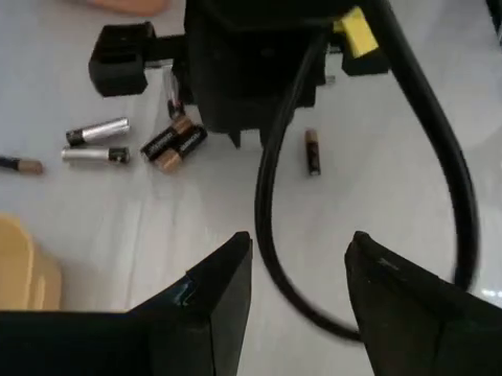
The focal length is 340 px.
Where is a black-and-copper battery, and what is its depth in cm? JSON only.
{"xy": [166, 137], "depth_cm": 27.0}
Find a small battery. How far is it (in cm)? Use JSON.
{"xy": [115, 126], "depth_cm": 27.3}
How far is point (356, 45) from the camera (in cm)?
18.2
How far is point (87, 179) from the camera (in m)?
0.27
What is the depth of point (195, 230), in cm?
25.5
